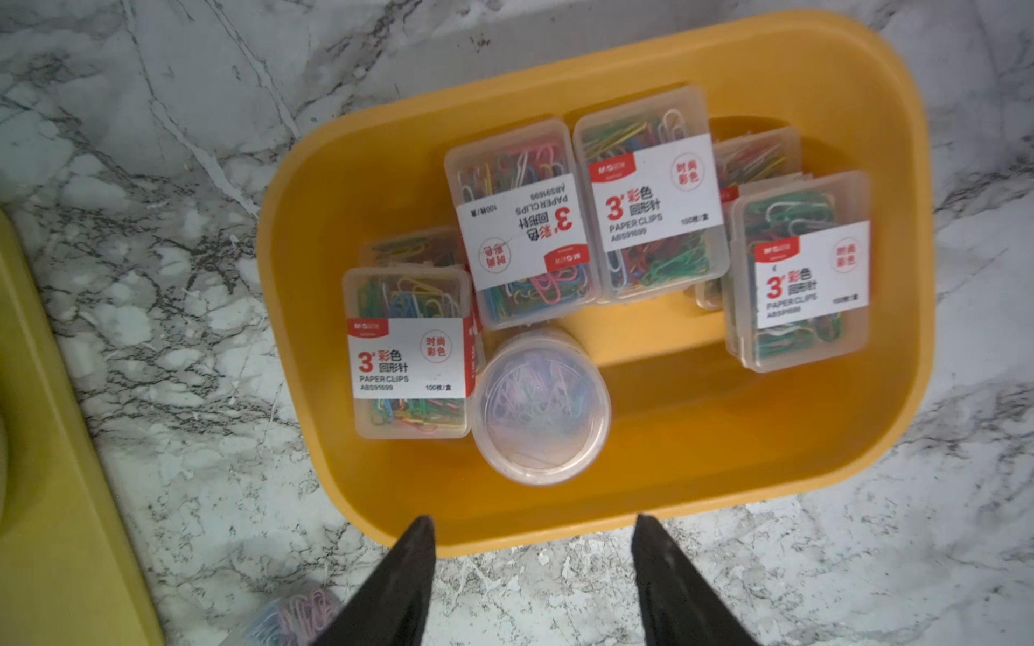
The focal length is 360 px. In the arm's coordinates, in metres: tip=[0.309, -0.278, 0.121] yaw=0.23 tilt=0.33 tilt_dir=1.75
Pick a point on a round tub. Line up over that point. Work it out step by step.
Round tub: pixel (539, 406)
Going straight down, the gripper lands at: (526, 438)
Offset right in the image ≈ 0.005 m
Offset up in the image ≈ 0.013 m
Image right, in the arm's axes = (cos(yaw), sin(yaw)) = (cos(0.23), sin(0.23)) = (0.974, 0.228)
Image up, in the arm's axes = (-sin(yaw), cos(yaw)) = (-0.228, 0.974)
Move = offset right · image right + offset up · image up = 0.005 · (0.974, 0.228) + 0.013 · (-0.228, 0.974) = (0.002, 0.014) m
New position = tip + move = (0.309, -0.278) + (0.002, 0.014) = (0.311, -0.264) m
Length of the move = √(0.002² + 0.014²) = 0.014 m
Lined up before moving (within 0.02 m)? 0.014 < 0.02, so yes
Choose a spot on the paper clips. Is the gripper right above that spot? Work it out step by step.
Paper clips: pixel (650, 189)
Going straight down, the gripper lands at: (526, 438)
Offset right in the image ≈ 0.046 m
Offset up in the image ≈ 0.093 m
Image right, in the arm's axes = (cos(yaw), sin(yaw)) = (cos(0.23), sin(0.23)) = (0.974, 0.228)
Image up, in the arm's axes = (-sin(yaw), cos(yaw)) = (-0.228, 0.974)
Move = offset right · image right + offset up · image up = 0.046 · (0.974, 0.228) + 0.093 · (-0.228, 0.974) = (0.024, 0.101) m
New position = tip + move = (0.309, -0.278) + (0.024, 0.101) = (0.333, -0.177) m
Length of the move = √(0.024² + 0.101²) = 0.104 m
Lined up (within 0.02 m)? 0.104 ≥ 0.02, so no
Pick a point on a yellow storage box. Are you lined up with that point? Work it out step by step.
Yellow storage box: pixel (873, 390)
Going straight down, the gripper lands at: (526, 438)
Offset right in the image ≈ 0.139 m
Offset up in the image ≈ 0.020 m
Image right, in the arm's axes = (cos(yaw), sin(yaw)) = (cos(0.23), sin(0.23)) = (0.974, 0.228)
Image up, in the arm's axes = (-sin(yaw), cos(yaw)) = (-0.228, 0.974)
Move = offset right · image right + offset up · image up = 0.139 · (0.974, 0.228) + 0.020 · (-0.228, 0.974) = (0.131, 0.051) m
New position = tip + move = (0.309, -0.278) + (0.131, 0.051) = (0.440, -0.227) m
Length of the move = √(0.131² + 0.051²) = 0.141 m
Lined up (within 0.02 m)? 0.141 ≥ 0.02, so no
